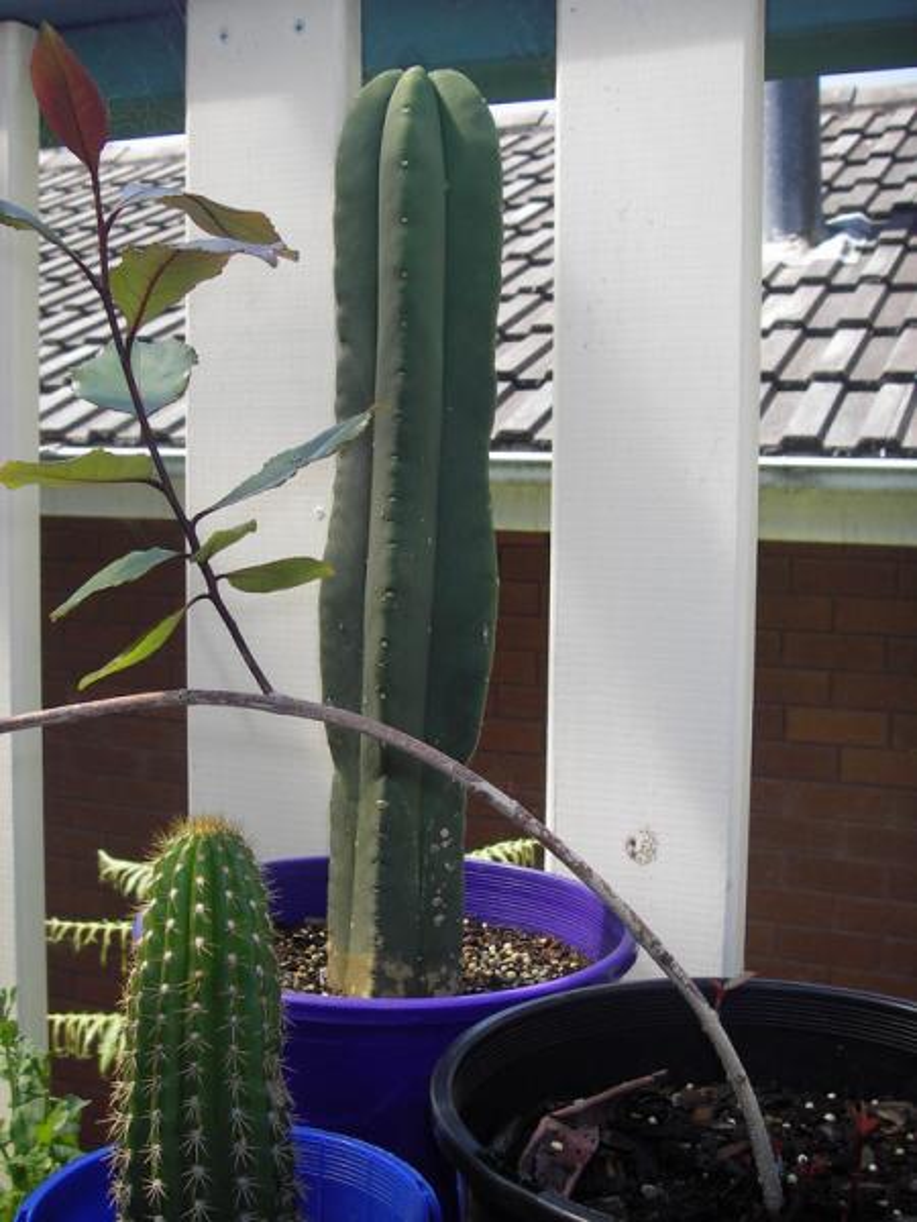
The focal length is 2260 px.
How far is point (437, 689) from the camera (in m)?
1.059
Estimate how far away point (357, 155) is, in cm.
105.0
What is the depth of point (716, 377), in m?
1.064
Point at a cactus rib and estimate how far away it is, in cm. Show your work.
Pixel: (412, 516)
Opposite edges: (396, 988), (420, 76)
Size in pixels = √((420 − 396)² + (988 − 76)²) = 912 px
Real size ≈ 42.5 cm
Depth = focal length × real size ÷ size in pixels = 2260 × 42.5 ÷ 912 = 105.3 cm
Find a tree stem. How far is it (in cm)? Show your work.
Pixel: (151, 447)
Opposite edges: (94, 174), (265, 691)
Size in pixels = √((265 − 94)² + (691 − 174)²) = 545 px
Real size ≈ 22.7 cm
Depth = focal length × real size ÷ size in pixels = 2260 × 22.7 ÷ 545 = 94.1 cm
